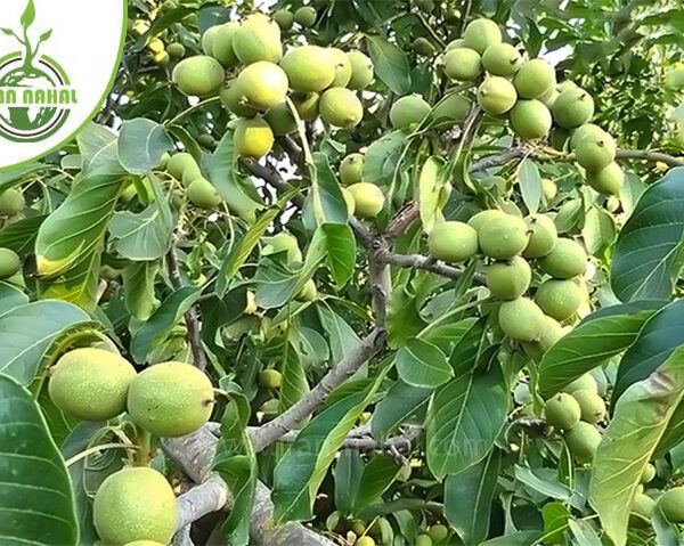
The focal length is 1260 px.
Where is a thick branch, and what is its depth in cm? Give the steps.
Pixel: (319, 391)
Edge pixels: (254, 449), (385, 333)
Span in the image = √((385 − 254)² + (449 − 333)²) = 175 px
Actual span ≈ 13.3 cm
Distance from the camera = focal length × actual span / span in the image = 1260 × 13.3 / 175 = 95.8 cm
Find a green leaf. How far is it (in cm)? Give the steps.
Pixel: (316, 453)
Edge pixels: (275, 521), (358, 382)
Span in the image = √((358 − 275)² + (521 − 382)²) = 162 px
Actual span ≈ 11.0 cm
Distance from the camera = focal length × actual span / span in the image = 1260 × 11.0 / 162 = 85.6 cm
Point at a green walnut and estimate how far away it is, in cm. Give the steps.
Pixel: (170, 399)
Edge pixels: (128, 404), (212, 394)
Span in the image = √((212 − 128)² + (404 − 394)²) = 85 px
Actual span ≈ 4.7 cm
Distance from the camera = focal length × actual span / span in the image = 1260 × 4.7 / 85 = 69.7 cm
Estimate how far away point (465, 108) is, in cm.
100.5
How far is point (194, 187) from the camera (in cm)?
108.6
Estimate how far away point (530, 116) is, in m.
0.96
